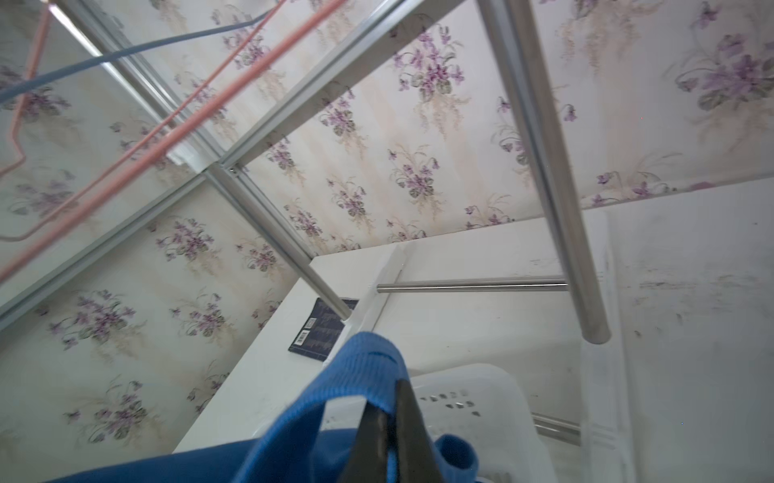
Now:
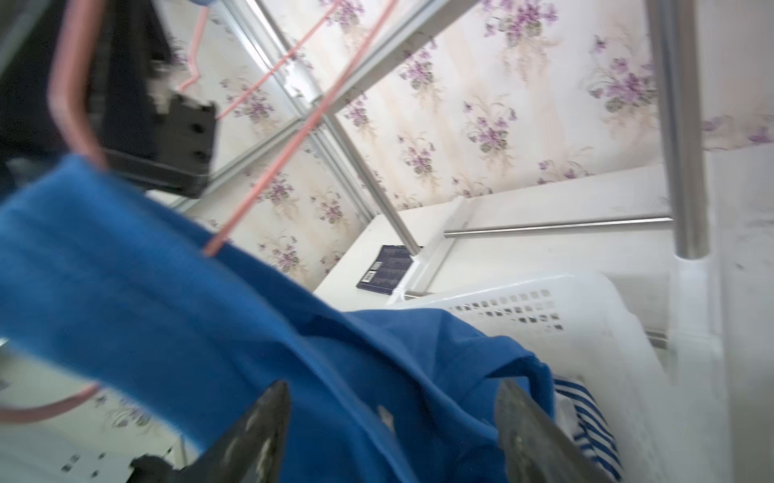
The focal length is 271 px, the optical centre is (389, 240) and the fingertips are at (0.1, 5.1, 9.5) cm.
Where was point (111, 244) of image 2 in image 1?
out of view
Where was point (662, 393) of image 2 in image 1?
out of view
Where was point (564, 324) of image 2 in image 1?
[484, 420]
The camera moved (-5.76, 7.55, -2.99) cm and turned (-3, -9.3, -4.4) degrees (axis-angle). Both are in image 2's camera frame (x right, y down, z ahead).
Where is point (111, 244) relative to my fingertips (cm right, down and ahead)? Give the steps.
In image 1: out of view, so can't triangulate
Depth by eye ≈ 7.6 cm
Right of the camera = (x − centre x) × depth / focal length = (111 − 389) × 7.6 / 271 = -7.8 cm
Down from the camera = (y − centre y) × depth / focal length = (244 − 240) × 7.6 / 271 = 0.1 cm
From the fingertips = (right, down, depth) − fingertips = (-7.8, 0.1, 7.6) − (0.1, 5.1, 9.5) = (-7.9, -5.0, -1.9) cm
If I closed now, would that point be between the fingertips? no
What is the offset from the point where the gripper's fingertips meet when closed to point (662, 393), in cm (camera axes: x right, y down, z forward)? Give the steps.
In image 1: out of view, so can't triangulate
Depth by eye ≈ 16.2 cm
Right of the camera ≈ 16.3 cm
Down from the camera ≈ 8.6 cm
From the fingertips = (right, down, depth) − fingertips = (16.3, 8.6, 16.2) − (0.1, 5.1, 9.5) = (16.2, 3.5, 6.7) cm
If I closed now, would that point be between the fingertips? no
